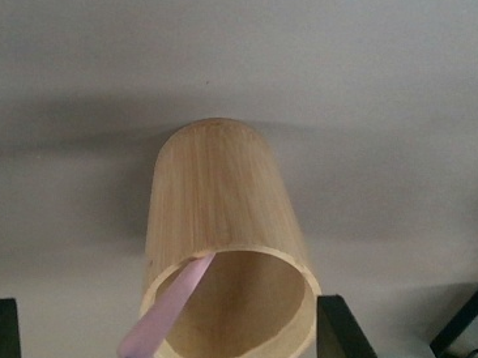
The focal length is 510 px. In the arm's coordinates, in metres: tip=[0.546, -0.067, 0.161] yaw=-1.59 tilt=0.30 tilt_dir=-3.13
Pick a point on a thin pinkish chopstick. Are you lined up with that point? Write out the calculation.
Thin pinkish chopstick: at (163, 314)
Going straight down, the gripper lands at: (169, 302)
Error right in the picture ≈ 0.000 m
Error up in the picture ≈ 0.007 m, after correcting for the viewing angle (in raw pixels, the point is below the landing spot)
Picture right, in the arm's axes = (cos(yaw), sin(yaw)) = (cos(-1.59), sin(-1.59)) = (-0.019, -1.000)
Picture up, in the arm's axes = (-sin(yaw), cos(yaw)) = (1.000, -0.019)
Move = error right × picture right + error up × picture up = 0.000 × (-0.019, -1.000) + 0.007 × (1.000, -0.019) = (0.007, 0.000) m
Goal = tip + move = (0.546, -0.067) + (0.007, 0.000) = (0.553, -0.067) m
Length of the move = √(0.007² + 0.000²) = 0.007 m
Lined up (within 0.02 m)? 0.007 < 0.02, so yes
